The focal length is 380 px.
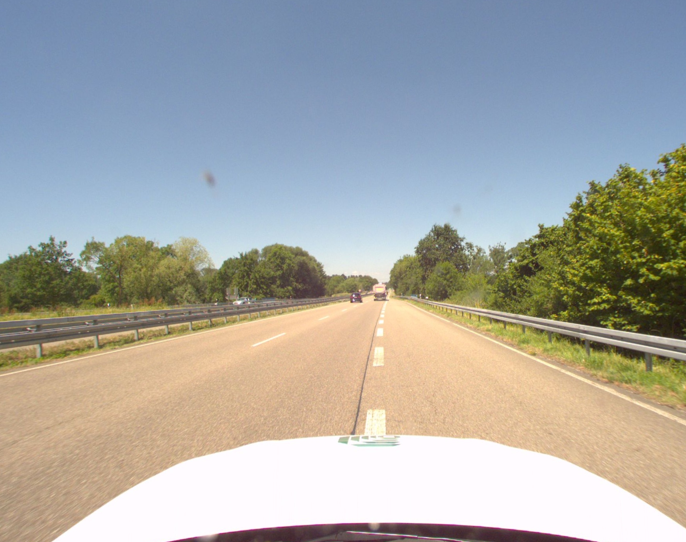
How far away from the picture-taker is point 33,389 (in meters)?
6.58

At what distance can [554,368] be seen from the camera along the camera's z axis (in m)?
7.31

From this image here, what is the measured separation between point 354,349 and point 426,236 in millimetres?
50864

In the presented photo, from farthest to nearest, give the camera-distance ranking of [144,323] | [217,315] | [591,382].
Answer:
[217,315]
[144,323]
[591,382]

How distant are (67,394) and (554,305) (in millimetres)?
13479

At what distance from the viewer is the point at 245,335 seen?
15.0 meters

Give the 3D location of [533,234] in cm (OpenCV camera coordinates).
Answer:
(936, -171, 1832)

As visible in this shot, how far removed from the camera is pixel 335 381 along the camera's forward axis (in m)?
6.57

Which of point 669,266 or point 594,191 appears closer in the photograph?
point 669,266

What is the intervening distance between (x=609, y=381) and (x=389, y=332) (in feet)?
30.0

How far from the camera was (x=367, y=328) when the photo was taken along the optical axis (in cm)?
1680

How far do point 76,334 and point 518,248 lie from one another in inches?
731

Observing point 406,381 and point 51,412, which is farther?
point 406,381

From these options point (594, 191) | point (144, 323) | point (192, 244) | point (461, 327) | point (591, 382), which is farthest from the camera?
point (192, 244)

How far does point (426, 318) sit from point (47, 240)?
45.5m

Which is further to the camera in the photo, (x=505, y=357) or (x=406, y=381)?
(x=505, y=357)

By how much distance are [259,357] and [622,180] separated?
1135cm

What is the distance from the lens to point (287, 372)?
24.8ft

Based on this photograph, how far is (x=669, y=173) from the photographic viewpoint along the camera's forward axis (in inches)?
363

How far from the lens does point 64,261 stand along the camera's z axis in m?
46.2

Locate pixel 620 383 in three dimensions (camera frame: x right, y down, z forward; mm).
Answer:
(4453, 1790, 5806)

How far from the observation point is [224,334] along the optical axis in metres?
15.3

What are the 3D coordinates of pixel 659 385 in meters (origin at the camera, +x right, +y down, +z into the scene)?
(4.59, 1.63, 5.21)
